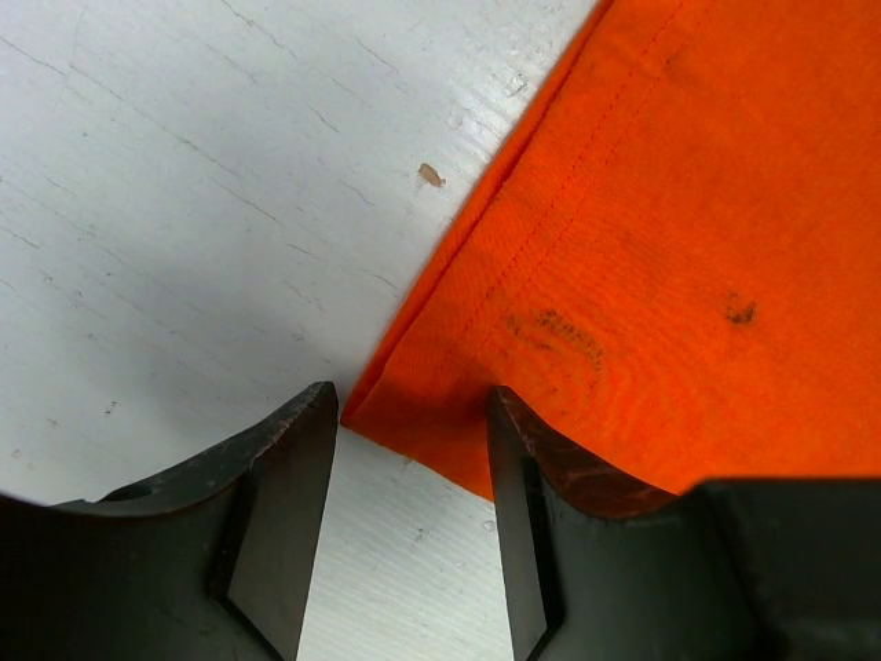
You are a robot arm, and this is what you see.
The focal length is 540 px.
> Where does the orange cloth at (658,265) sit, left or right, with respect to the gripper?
Right.
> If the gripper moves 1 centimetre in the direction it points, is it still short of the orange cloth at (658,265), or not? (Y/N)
Y.
